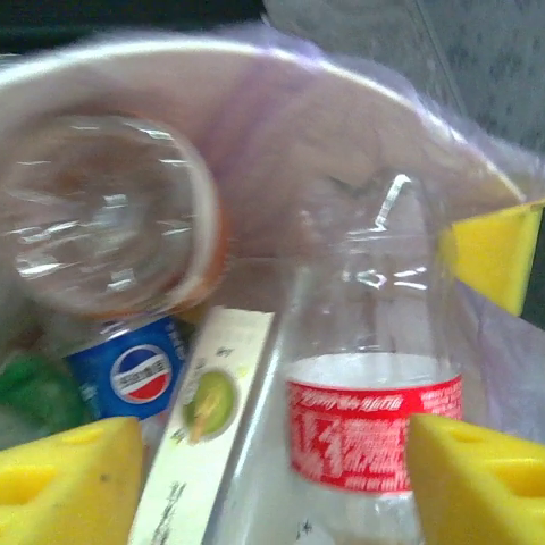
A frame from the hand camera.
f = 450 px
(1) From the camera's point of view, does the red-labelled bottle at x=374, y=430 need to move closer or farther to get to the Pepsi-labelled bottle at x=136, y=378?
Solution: farther
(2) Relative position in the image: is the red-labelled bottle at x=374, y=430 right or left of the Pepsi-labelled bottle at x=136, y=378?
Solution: right
